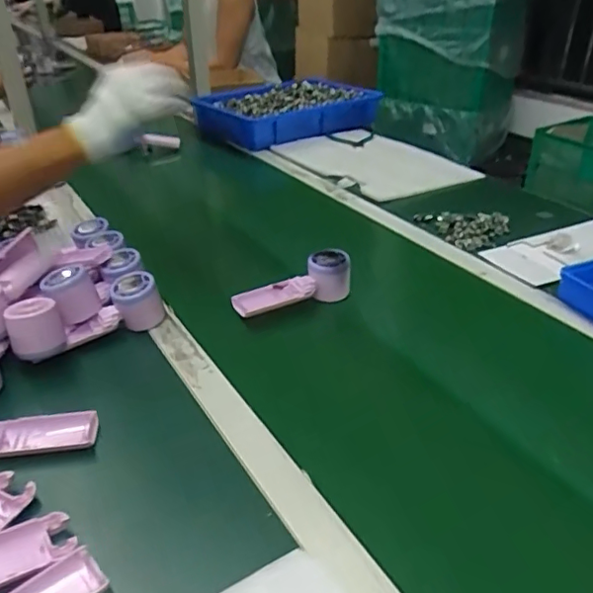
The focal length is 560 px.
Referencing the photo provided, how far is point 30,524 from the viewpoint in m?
0.449

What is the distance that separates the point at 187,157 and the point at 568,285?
3.185ft

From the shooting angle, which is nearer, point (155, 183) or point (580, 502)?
point (580, 502)

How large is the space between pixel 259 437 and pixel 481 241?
0.535 meters

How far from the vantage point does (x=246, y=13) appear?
6.792 feet

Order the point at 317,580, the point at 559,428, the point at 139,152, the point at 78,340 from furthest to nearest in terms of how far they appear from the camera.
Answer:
the point at 139,152 → the point at 559,428 → the point at 78,340 → the point at 317,580

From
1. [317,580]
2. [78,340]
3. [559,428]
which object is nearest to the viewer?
[317,580]

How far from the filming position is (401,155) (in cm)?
130.6

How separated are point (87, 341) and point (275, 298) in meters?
0.236

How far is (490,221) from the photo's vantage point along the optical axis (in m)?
0.941

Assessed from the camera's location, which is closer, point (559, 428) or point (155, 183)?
point (559, 428)

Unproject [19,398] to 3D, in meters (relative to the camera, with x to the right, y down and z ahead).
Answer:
(-0.292, 0.108, 0.591)

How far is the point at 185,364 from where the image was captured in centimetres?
64.0

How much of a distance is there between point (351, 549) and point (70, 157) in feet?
2.034

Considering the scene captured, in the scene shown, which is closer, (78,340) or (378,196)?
(78,340)

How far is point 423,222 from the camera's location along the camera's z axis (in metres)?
0.959

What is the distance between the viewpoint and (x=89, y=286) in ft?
2.253

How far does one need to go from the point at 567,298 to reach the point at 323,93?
3.273 ft

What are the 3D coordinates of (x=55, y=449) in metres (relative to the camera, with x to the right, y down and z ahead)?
(-0.229, 0.145, 0.535)

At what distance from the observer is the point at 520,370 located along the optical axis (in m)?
0.803

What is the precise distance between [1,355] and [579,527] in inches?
26.19

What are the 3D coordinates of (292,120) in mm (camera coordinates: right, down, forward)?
(-11, -443, 1411)

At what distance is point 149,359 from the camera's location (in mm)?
634
